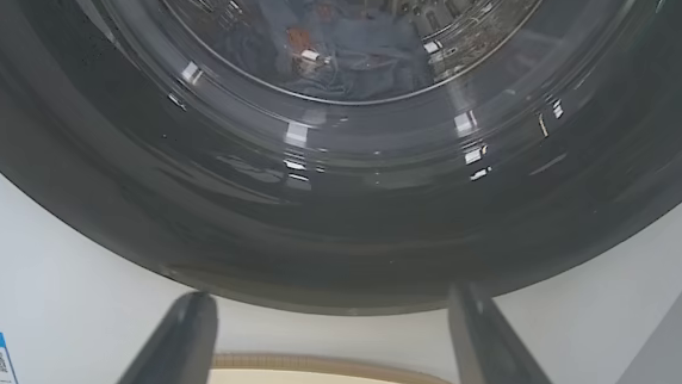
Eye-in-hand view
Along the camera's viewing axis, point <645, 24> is 0.302 meters out.
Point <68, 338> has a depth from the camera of 0.430 meters.
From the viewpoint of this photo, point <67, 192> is 0.320 meters away.
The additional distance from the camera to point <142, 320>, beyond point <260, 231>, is 0.078 meters.
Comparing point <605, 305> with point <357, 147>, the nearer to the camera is point <357, 147>.
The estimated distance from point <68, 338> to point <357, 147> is 0.262 meters.
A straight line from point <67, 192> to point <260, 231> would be 0.108 meters long.
